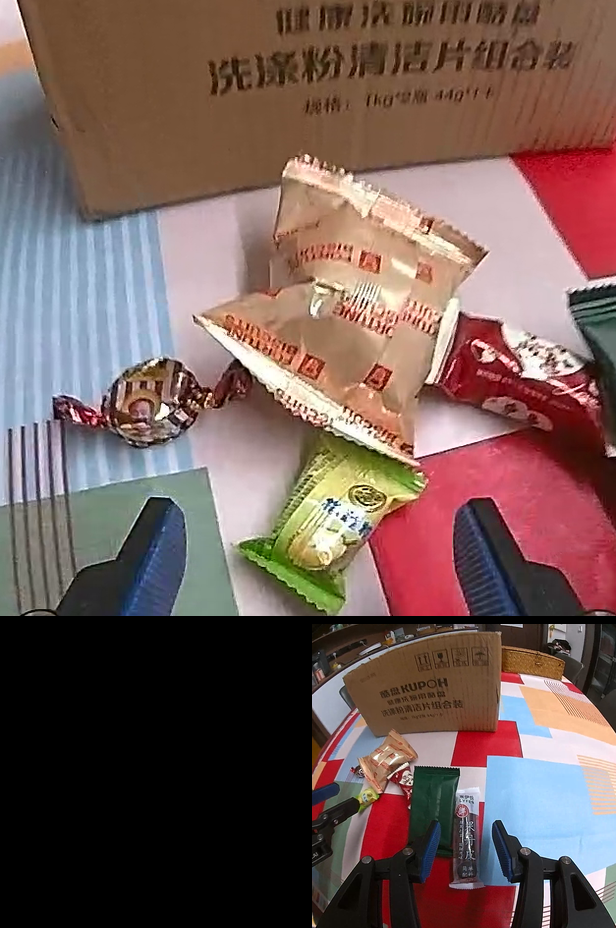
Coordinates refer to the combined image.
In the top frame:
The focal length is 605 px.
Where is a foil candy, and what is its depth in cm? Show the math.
Position in the image: (145, 400)
Endpoints: (138, 363), (170, 440)
Apparent span = √((170 - 138)² + (440 - 363)²) = 83 px
Actual span ≈ 2.3 cm
Depth = focal length · actual span / apparent span = 605 · 2.3 / 83 = 16.8 cm
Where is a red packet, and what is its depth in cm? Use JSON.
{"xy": [519, 378], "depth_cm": 16.0}
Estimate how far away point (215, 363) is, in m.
0.183
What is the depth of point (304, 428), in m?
0.171
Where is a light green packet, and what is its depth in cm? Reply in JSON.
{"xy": [332, 525], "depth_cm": 14.2}
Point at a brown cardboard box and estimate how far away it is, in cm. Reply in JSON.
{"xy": [346, 15], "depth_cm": 16.3}
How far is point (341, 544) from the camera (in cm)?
13.9
